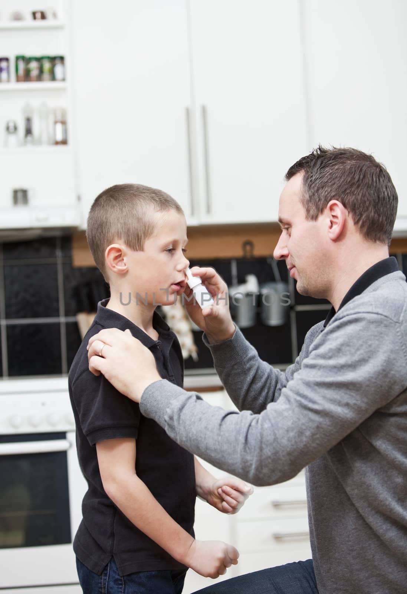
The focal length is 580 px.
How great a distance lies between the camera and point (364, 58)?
7.70ft

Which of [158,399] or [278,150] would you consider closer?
[158,399]

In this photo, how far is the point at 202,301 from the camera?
3.37ft

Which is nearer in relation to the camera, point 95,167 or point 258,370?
point 258,370

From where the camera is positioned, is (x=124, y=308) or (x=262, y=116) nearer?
(x=124, y=308)

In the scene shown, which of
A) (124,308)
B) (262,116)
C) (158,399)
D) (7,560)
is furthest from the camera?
(262,116)

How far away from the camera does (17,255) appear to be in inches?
102

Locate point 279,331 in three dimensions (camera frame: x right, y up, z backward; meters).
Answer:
(0.35, -0.16, -2.66)

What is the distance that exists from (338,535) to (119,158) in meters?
1.74

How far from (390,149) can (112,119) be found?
112 centimetres

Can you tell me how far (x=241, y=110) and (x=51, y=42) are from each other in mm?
825

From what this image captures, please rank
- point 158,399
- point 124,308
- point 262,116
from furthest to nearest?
1. point 262,116
2. point 124,308
3. point 158,399

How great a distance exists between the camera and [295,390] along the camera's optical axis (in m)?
0.81

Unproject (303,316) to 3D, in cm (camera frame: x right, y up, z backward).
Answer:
(46, -9, -267)

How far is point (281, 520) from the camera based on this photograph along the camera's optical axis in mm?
1991

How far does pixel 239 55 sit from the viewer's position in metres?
2.29

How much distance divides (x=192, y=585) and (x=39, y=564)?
520 millimetres

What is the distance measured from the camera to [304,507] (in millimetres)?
2000

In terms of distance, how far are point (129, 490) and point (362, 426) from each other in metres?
0.36

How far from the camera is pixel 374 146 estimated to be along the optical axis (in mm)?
2348

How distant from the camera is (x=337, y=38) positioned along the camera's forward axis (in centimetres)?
234

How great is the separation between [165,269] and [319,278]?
10.5 inches

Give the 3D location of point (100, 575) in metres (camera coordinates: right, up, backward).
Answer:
(-0.16, -0.44, -0.93)
